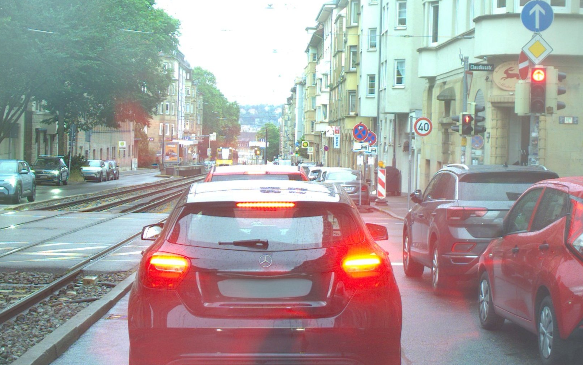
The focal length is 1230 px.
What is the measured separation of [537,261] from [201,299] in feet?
11.5

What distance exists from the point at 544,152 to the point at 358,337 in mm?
27549

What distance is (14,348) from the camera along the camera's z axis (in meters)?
10.3

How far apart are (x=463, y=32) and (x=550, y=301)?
35.9 m

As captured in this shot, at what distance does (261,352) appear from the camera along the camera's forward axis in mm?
7488

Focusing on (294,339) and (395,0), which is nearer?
(294,339)

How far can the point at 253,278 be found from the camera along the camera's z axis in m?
7.56

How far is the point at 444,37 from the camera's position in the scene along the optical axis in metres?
48.6

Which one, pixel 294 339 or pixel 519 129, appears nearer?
pixel 294 339

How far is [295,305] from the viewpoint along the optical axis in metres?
7.58

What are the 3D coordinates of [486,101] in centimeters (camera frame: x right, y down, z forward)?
(611, -250, 3868)

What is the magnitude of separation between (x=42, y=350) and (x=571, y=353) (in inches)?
158

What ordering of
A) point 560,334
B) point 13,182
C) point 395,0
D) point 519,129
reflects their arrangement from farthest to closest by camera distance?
point 395,0
point 13,182
point 519,129
point 560,334

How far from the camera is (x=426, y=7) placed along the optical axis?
186ft

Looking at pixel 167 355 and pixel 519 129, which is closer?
pixel 167 355

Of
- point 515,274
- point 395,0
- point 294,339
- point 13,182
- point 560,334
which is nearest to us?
point 294,339

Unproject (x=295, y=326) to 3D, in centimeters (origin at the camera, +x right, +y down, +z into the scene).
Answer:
(2, 87, 753)

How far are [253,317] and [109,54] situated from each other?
52.6 m

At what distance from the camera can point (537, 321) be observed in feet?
32.3

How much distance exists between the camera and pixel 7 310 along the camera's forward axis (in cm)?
1369

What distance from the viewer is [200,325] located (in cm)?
756

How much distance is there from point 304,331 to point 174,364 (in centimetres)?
82

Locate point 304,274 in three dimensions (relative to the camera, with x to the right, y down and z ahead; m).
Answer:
(0.08, 0.56, 7.57)
